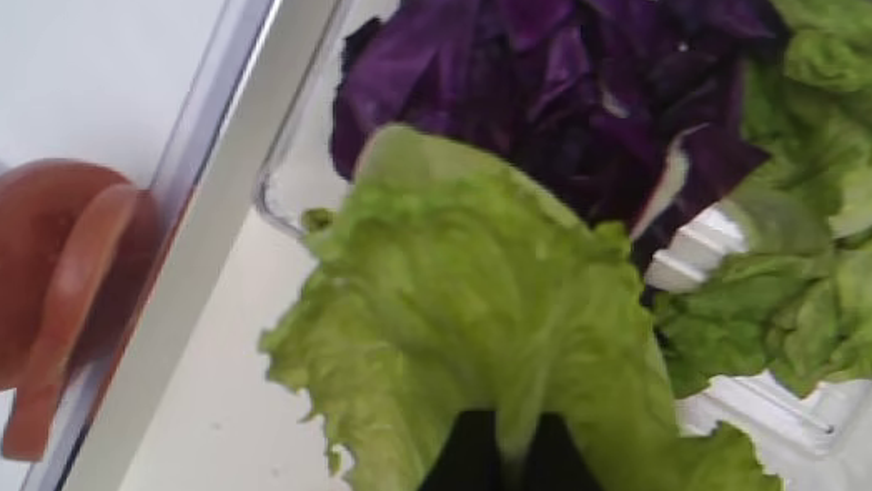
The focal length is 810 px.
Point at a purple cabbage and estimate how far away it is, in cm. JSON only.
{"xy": [526, 49], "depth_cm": 21.4}
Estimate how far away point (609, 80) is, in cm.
22.4
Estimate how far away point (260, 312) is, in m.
0.279
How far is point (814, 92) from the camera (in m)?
0.222
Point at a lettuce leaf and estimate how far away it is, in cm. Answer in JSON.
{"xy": [460, 293], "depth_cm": 11.5}
